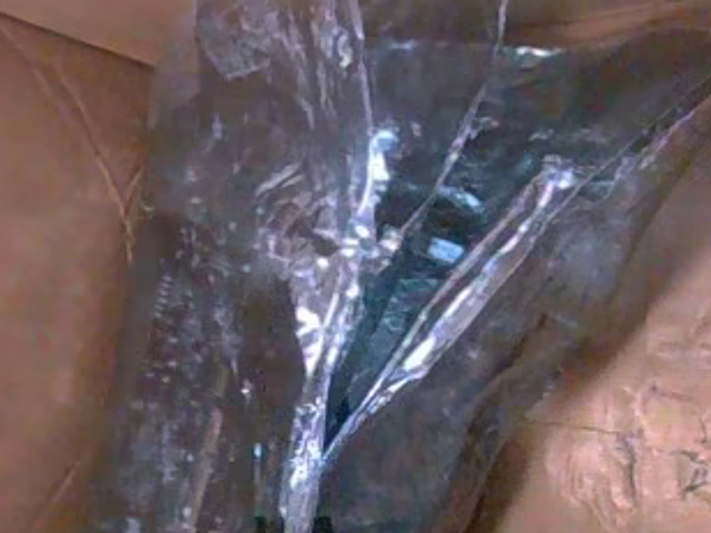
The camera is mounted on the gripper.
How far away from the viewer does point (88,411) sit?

about 322 mm

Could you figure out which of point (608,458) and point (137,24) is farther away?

point (137,24)

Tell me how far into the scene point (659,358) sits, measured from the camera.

about 242 mm

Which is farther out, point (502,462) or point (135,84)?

point (135,84)

